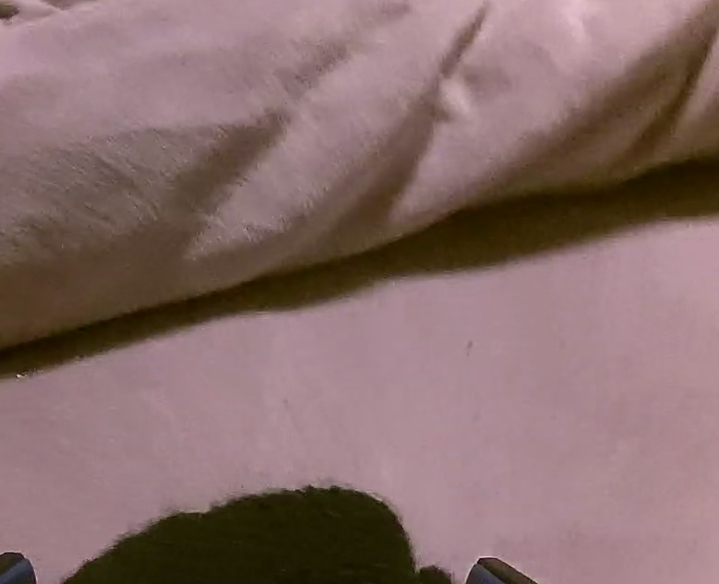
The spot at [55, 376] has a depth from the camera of 223 mm.
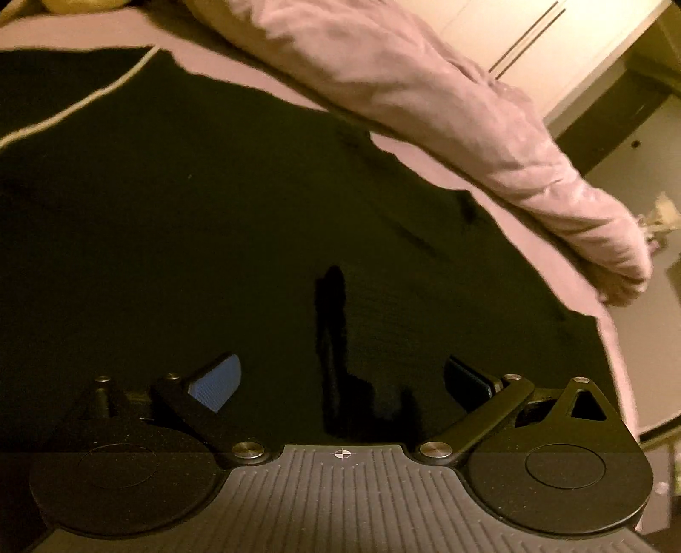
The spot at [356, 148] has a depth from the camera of 284 mm.
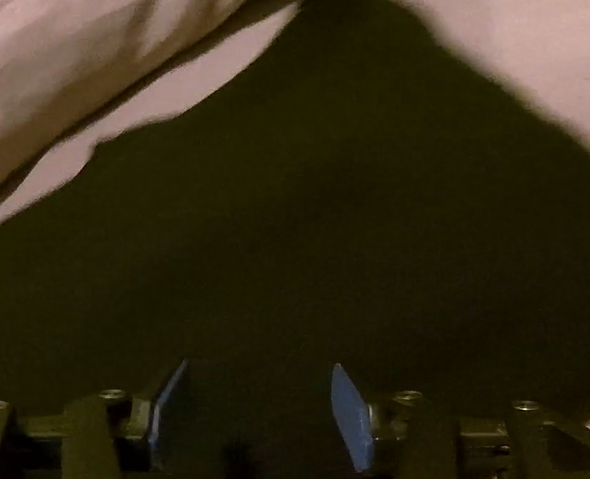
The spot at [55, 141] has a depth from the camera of 453 mm.
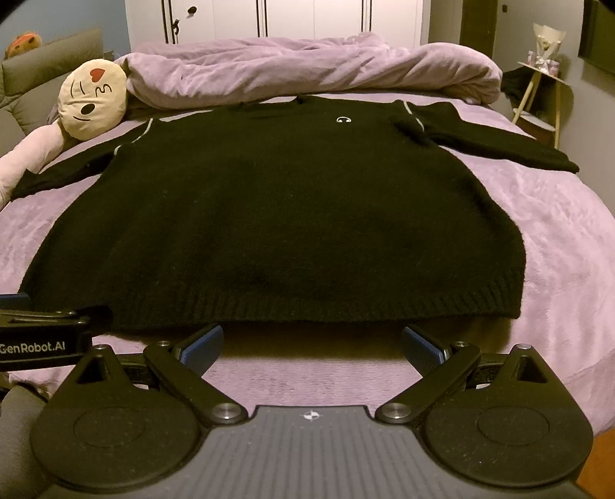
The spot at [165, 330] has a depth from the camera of 209 mm.
